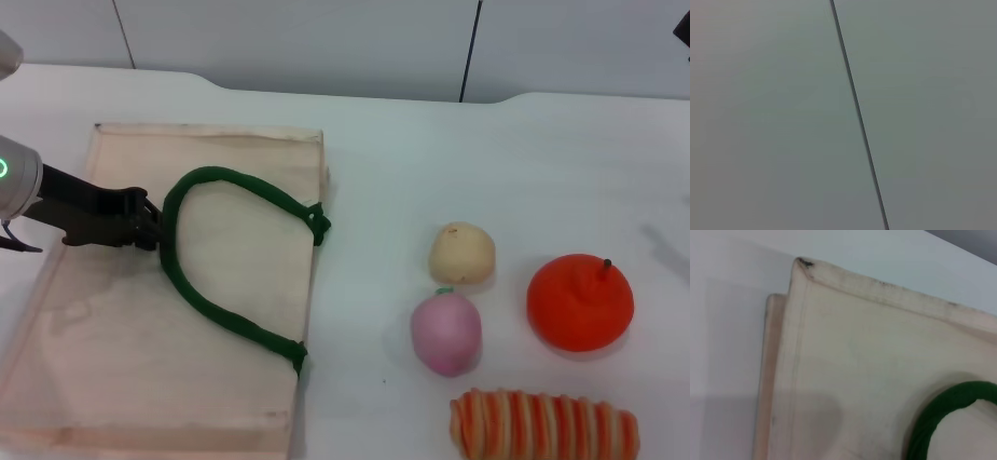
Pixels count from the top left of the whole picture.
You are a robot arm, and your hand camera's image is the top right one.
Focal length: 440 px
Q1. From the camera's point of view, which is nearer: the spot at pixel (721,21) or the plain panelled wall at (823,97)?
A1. the plain panelled wall at (823,97)

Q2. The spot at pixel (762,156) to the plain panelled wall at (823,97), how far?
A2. roughly 12.2 cm

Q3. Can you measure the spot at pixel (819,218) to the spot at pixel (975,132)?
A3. roughly 20.2 cm

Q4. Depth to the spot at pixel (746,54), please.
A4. roughly 55.3 cm

